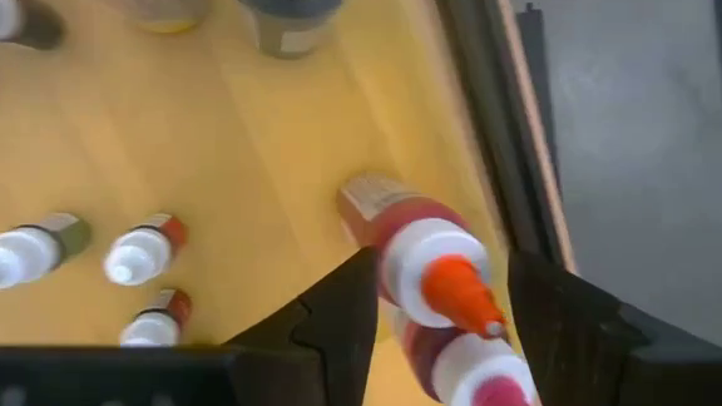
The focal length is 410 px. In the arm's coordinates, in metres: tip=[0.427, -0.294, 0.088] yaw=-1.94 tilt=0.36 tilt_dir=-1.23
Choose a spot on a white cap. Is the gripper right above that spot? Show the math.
White cap: pixel (29, 246)
Spot straight below the gripper: (441, 278)
Offset right in the picture: about -0.121 m
Offset up in the picture: about 0.002 m
Picture right, in the arm's axes = (cos(yaw), sin(yaw)) = (cos(-1.94), sin(-1.94)) = (-0.361, -0.933)
Picture up, in the arm's axes = (-sin(yaw), cos(yaw)) = (0.933, -0.361)
Move = offset right * picture right + offset up * picture up = -0.121 * (-0.361, -0.933) + 0.002 * (0.933, -0.361) = (0.046, 0.112) m
New position = tip + move = (0.427, -0.294) + (0.046, 0.112) = (0.473, -0.182) m
Length of the move = sqrt(0.046^2 + 0.112^2) = 0.121 m
Lined up (within 0.02 m)? 0.121 >= 0.02, so no
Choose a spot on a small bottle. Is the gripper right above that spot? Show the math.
Small bottle: pixel (146, 247)
Spot straight below the gripper: (441, 278)
Offset right in the picture: about -0.087 m
Offset up in the picture: about 0.001 m
Picture right, in the arm's axes = (cos(yaw), sin(yaw)) = (cos(-1.94), sin(-1.94)) = (-0.361, -0.933)
Picture up, in the arm's axes = (-sin(yaw), cos(yaw)) = (0.933, -0.361)
Move = offset right * picture right + offset up * picture up = -0.087 * (-0.361, -0.933) + 0.001 * (0.933, -0.361) = (0.032, 0.081) m
New position = tip + move = (0.427, -0.294) + (0.032, 0.081) = (0.459, -0.213) m
Length of the move = sqrt(0.032^2 + 0.081^2) = 0.087 m
Lined up (within 0.02 m)? 0.087 >= 0.02, so no
